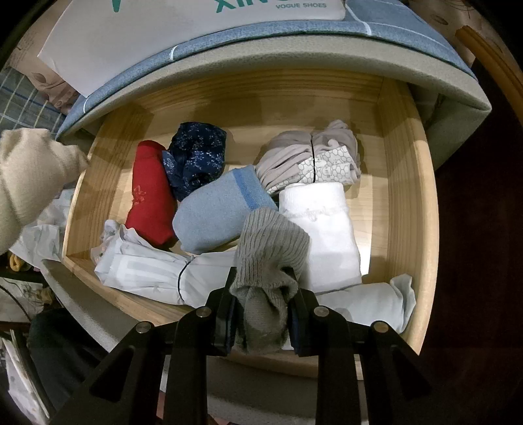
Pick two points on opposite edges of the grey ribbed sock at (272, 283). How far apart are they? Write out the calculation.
Physical size ≈ 3.1 cm
Edges: (236, 275), (297, 290)
Size in the image = sqrt((297 - 236)^2 + (290 - 275)^2) = 63 px
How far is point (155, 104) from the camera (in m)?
0.286
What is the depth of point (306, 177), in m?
0.160
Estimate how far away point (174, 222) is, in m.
0.187
